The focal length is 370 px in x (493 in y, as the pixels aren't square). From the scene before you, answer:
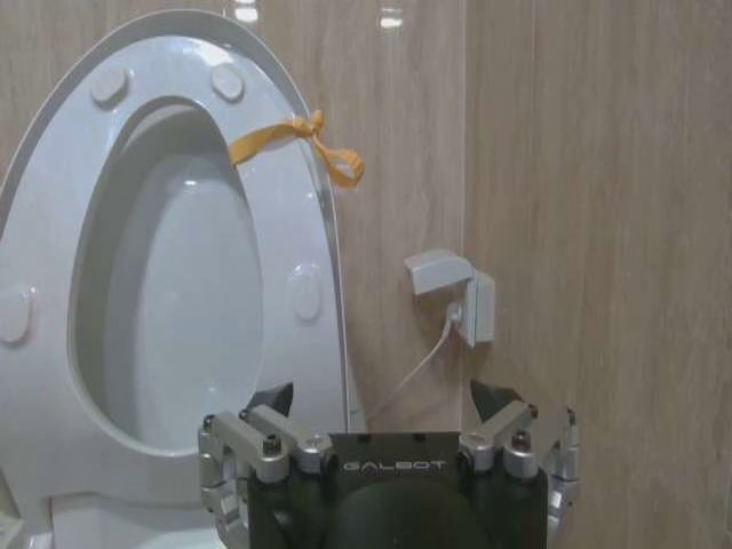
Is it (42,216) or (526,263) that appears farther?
(526,263)

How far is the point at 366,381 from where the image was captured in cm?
66.2

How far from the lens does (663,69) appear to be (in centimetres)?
31.9

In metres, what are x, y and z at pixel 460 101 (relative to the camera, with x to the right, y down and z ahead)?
(0.169, -0.246, 0.670)

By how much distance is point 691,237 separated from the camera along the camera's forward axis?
0.979ft

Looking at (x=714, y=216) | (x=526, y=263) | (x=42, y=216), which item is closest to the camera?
(x=714, y=216)

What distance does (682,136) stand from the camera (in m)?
0.304

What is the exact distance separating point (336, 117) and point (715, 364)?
559 mm

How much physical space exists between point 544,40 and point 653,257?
0.275 m

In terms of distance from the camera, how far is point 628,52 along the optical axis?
1.169 feet

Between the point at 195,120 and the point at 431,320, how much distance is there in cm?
44.9

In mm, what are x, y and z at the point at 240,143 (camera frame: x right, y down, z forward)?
(-134, -108, 385)

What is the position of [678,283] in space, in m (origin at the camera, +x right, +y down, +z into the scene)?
(0.268, 0.002, 0.310)

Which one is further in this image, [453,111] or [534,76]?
[453,111]

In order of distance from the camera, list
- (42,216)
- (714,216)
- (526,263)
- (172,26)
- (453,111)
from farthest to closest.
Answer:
1. (453,111)
2. (526,263)
3. (172,26)
4. (42,216)
5. (714,216)

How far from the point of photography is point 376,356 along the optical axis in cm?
66.2

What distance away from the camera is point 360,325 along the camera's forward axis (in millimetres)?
658

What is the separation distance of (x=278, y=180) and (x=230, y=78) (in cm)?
10.4

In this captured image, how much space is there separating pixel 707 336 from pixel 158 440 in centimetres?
53.8

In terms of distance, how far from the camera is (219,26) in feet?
1.389

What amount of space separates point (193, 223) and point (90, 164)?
0.353ft

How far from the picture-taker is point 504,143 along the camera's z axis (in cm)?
60.5

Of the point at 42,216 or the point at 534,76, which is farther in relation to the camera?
the point at 534,76
